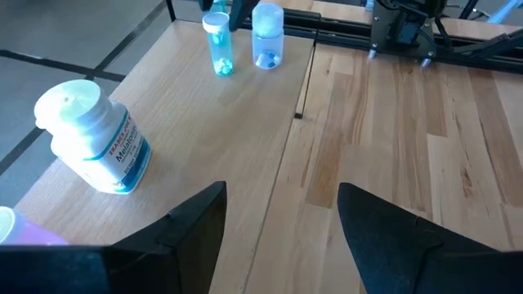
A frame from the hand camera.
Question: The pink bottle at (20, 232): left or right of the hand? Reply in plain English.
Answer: The pink bottle at (20, 232) is positioned to the gripper's left.

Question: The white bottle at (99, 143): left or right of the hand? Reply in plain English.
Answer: The white bottle at (99, 143) is positioned to the gripper's left.

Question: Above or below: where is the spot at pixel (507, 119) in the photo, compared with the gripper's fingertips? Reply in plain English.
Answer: In the photo, the spot at pixel (507, 119) is above the gripper's fingertips.

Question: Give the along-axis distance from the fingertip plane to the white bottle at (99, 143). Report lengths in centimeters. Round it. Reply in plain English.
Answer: The forward offset of the white bottle at (99, 143) from the gripper's fingertips along the tool axis is 7 centimeters.

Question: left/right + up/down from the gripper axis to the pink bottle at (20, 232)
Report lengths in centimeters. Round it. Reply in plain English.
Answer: The sideways and vertical offset from the gripper's axis to the pink bottle at (20, 232) is 15 centimeters to the left and 4 centimeters down.

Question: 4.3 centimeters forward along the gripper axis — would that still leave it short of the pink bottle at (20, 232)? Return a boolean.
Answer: False

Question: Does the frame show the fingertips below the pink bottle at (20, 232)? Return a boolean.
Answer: False.

